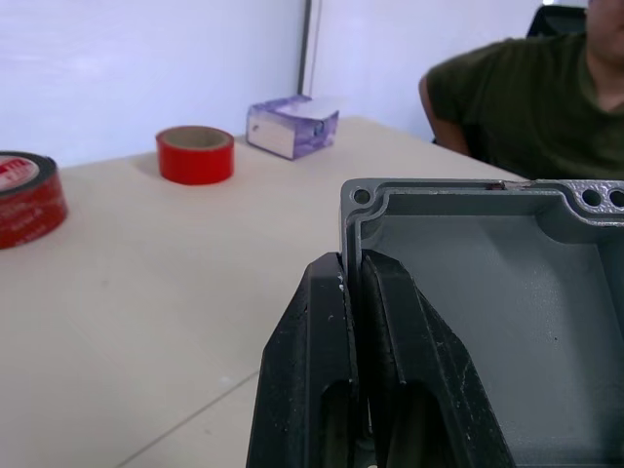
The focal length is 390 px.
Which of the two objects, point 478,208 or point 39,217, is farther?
point 39,217

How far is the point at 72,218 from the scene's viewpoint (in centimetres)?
39.4

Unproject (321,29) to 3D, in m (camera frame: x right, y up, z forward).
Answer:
(0.024, 0.529, 0.981)

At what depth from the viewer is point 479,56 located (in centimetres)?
87.0

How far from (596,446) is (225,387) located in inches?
8.15

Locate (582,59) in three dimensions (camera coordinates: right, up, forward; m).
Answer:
(0.569, 0.365, 0.787)

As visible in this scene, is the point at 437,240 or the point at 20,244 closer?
the point at 437,240

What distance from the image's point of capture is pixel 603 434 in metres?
0.090

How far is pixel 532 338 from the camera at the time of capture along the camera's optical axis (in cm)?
9.9

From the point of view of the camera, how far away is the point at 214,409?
0.764 ft

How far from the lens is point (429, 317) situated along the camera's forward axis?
0.067 meters

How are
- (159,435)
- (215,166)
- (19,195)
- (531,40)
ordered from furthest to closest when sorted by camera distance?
(531,40) > (215,166) > (19,195) > (159,435)

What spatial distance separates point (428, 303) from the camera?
0.070 metres

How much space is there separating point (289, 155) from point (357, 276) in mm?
512

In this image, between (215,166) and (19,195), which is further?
(215,166)

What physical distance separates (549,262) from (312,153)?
53.8cm

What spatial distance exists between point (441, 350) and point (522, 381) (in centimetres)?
4.9

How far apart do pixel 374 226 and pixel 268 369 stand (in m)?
0.051

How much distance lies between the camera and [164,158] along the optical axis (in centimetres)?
47.8

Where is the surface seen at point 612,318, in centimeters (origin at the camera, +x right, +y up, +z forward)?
(8.2, -2.3, 10.2)

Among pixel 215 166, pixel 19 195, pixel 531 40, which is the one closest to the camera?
pixel 19 195

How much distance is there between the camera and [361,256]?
0.087 m

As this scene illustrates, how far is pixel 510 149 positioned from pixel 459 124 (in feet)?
0.445
